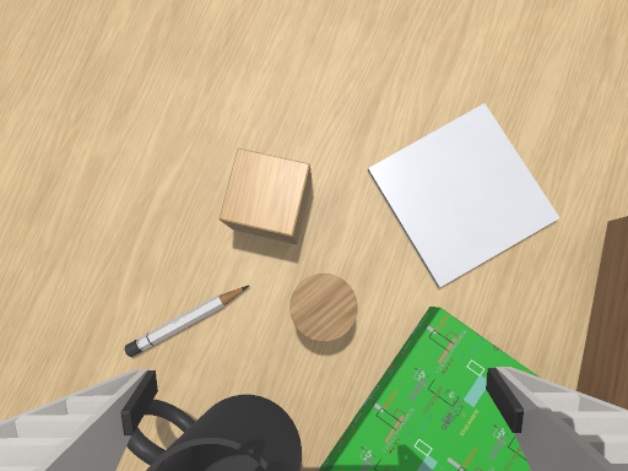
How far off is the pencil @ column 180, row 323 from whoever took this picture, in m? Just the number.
0.339
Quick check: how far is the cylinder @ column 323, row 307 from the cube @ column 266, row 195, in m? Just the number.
0.083
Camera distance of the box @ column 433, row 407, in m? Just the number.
0.303
